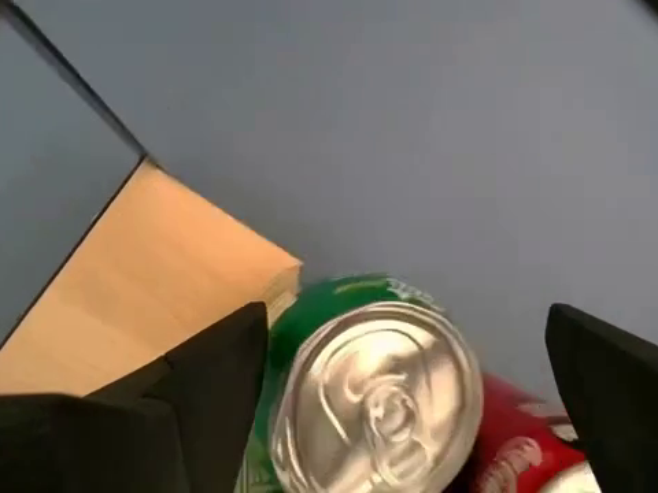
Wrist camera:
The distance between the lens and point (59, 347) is 20.6 centimetres.
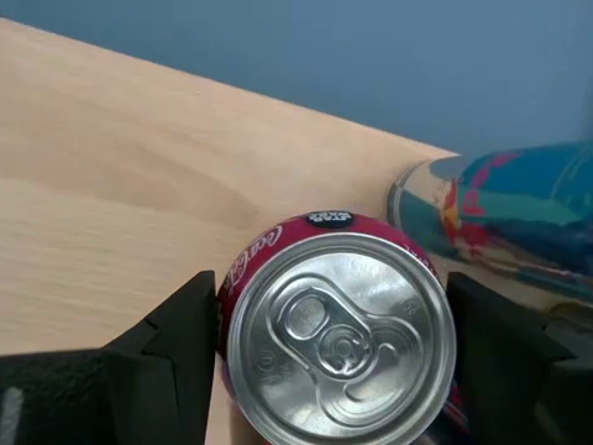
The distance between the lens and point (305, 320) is 9.0 centimetres.
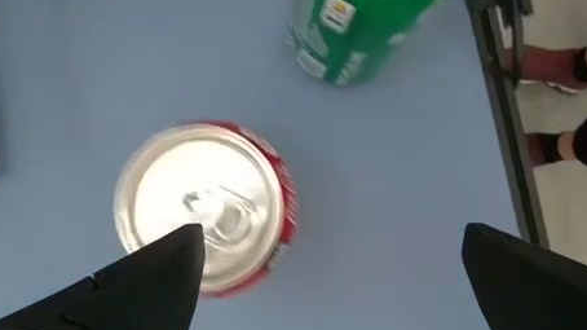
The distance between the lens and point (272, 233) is 13.8 centimetres.
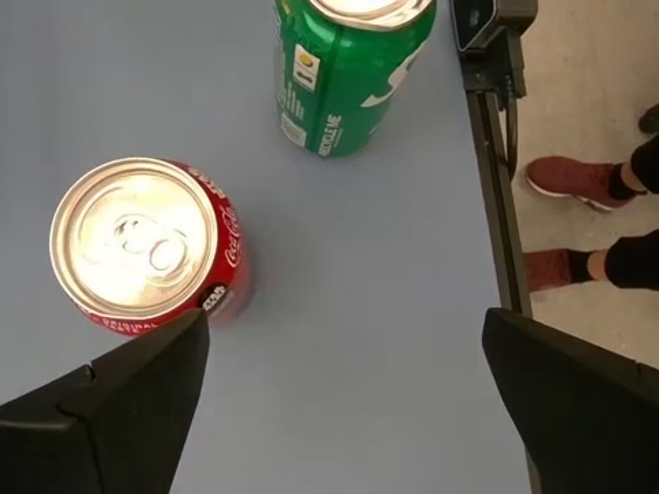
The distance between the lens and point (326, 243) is 27.0 centimetres.
